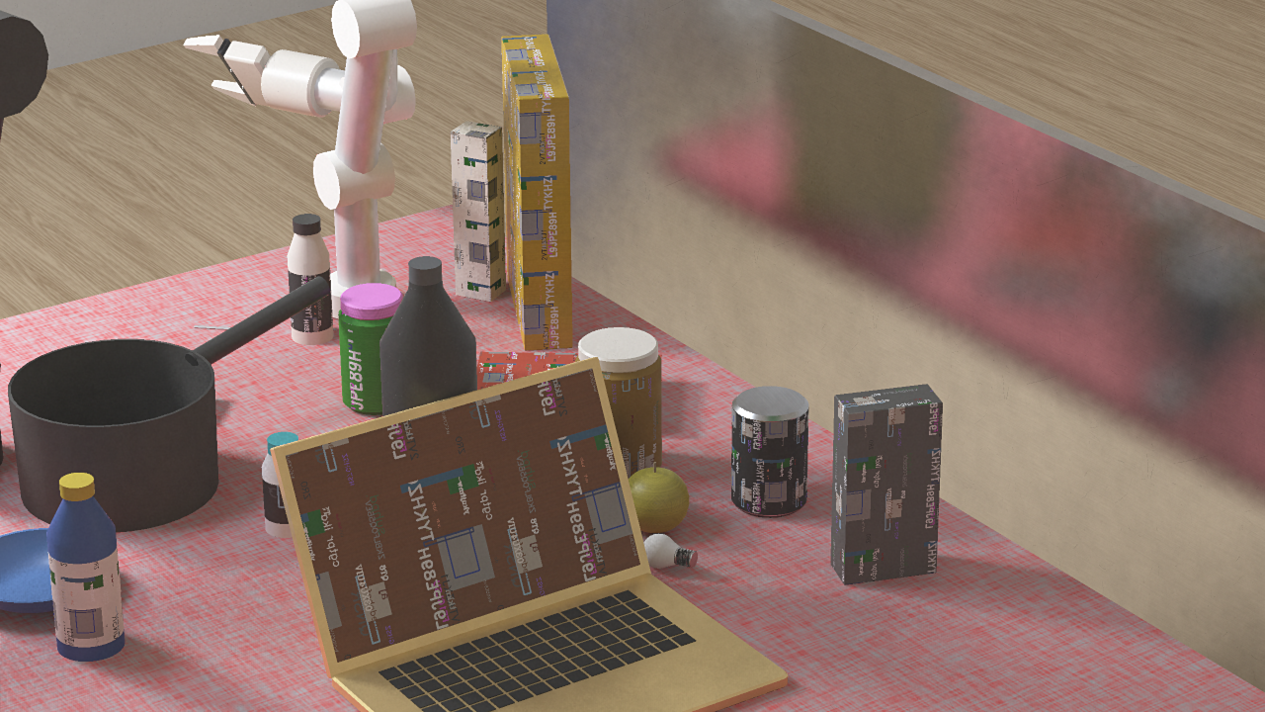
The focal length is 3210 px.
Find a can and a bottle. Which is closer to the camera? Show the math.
Can: pixel (769, 451), depth: about 307.5 cm
Bottle: pixel (304, 270), depth: about 344.1 cm
Comparison: 307.5 < 344.1
Closer: can
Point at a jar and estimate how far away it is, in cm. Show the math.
Position in the image: (363, 343)
Edge pixels: (351, 408), (374, 283)
Apparent size = sqrt((374 - 351)^2 + (408 - 283)^2) = 127 px
Real size: about 13.2 cm
Distance = focal length * real size / apparent size = 3210 * 13.2 / 127 = 333.6 cm
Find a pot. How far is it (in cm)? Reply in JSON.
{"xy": [127, 390], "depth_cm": 323.9}
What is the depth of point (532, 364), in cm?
335.9
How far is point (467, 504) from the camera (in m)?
2.90
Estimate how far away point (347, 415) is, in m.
3.32
